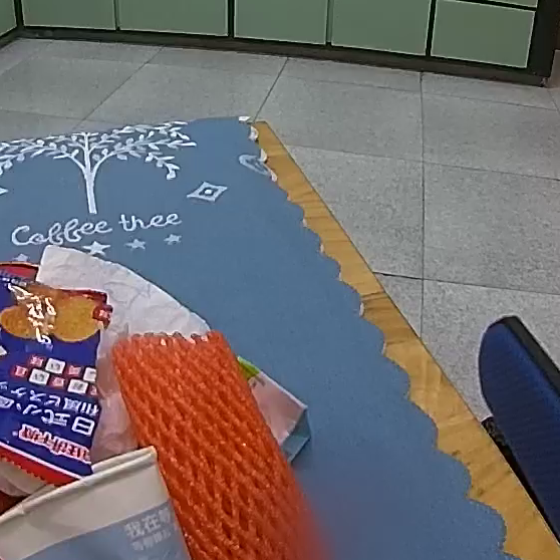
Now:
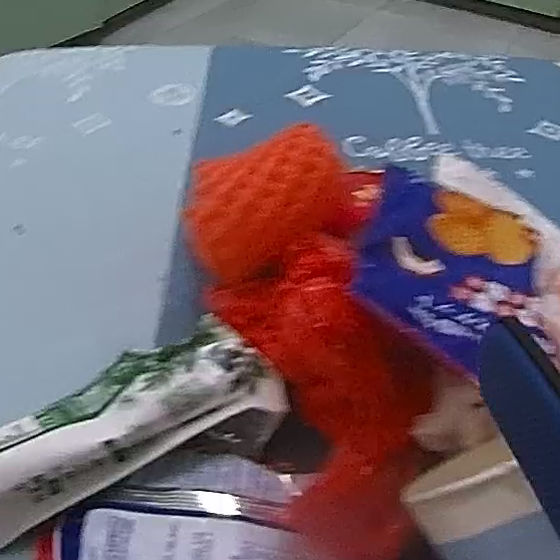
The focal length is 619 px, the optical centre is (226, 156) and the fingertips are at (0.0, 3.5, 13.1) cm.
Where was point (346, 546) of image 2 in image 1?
out of view
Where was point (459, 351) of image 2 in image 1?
out of view
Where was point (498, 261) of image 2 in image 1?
[62, 340]
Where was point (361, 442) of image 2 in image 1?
out of view
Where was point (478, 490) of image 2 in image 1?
[12, 525]
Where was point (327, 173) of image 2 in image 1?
out of view
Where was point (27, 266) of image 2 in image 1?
out of view
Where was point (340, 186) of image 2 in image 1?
out of view
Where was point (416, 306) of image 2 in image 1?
out of view
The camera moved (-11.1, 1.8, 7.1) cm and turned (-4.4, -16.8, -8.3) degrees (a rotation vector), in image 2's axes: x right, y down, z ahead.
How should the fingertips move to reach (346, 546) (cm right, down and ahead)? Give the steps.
In image 1: out of view, so can't triangulate
Estimated depth ≈ 16.8 cm
Right of the camera ≈ 3.9 cm
Down from the camera ≈ 12.6 cm
Offset = (right, down, depth) − fingertips = (3.9, 12.6, 16.8) − (0.0, 3.5, 13.1) = (3.9, 9.1, 3.7) cm
Between the fingers? no
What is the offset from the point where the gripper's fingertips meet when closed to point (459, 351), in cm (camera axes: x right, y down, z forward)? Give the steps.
In image 1: out of view, so can't triangulate
Estimated depth ≈ 17.2 cm
Right of the camera ≈ 7.1 cm
Down from the camera ≈ 5.9 cm
Offset = (right, down, depth) − fingertips = (7.1, 5.9, 17.2) − (0.0, 3.5, 13.1) = (7.1, 2.4, 4.1) cm
Between the fingers? no
